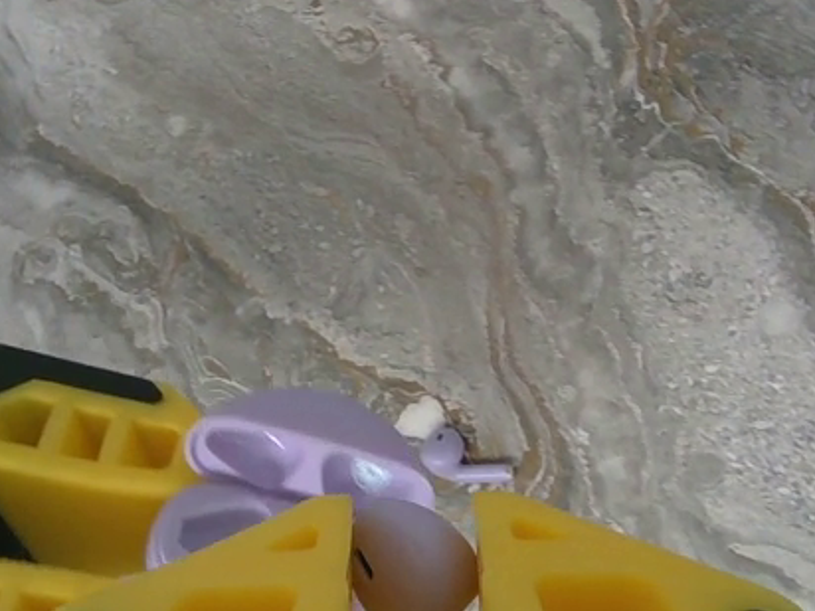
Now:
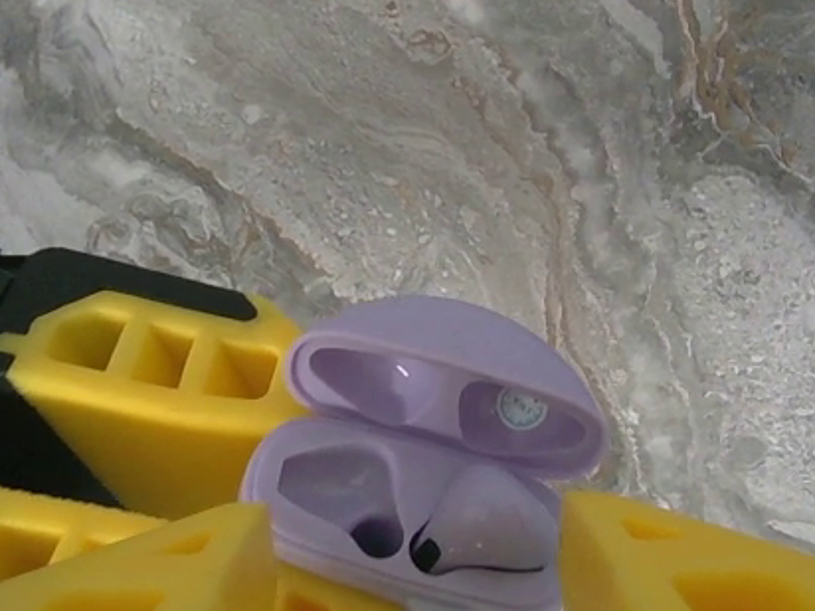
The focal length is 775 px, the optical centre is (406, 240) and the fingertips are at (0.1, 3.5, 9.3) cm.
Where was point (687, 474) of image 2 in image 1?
[641, 496]
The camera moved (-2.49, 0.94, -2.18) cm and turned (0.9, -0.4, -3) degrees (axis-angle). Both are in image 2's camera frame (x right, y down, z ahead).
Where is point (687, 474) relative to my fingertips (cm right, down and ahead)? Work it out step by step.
In image 1: (641, 496)
Lens distortion: small
Without the rotation = (641, 496) rotated by (-0.9, 0.4, 3) degrees = (634, 522)
Shift in x = 634 − 687 = -53 px
Pixels from centre = 634 − 406 = 228 px
Depth = (focal length × move right − pixels from centre × move ahead) ÷ shift = (775 × (-2.49) − 228 × (-2.18)) ÷ (-53) = (-1929.75 − (-497.04)) ÷ (-53) = -1432.71 ÷ (-53) = 27.0 cm
Right of the camera = (x − centre x) × depth ÷ focal length = (687 − 406) × 27.0 ÷ 775 = 9.8 cm
Down from the camera = (y − centre y) × depth ÷ focal length = (474 − 240) × 27.0 ÷ 775 = 8.2 cm
Offset = (right, down, depth) − fingertips = (9.8, 8.2, 27.0) − (0.1, 3.5, 9.3) = (9.7, 4.7, 17.7) cm
Between the fingers? no
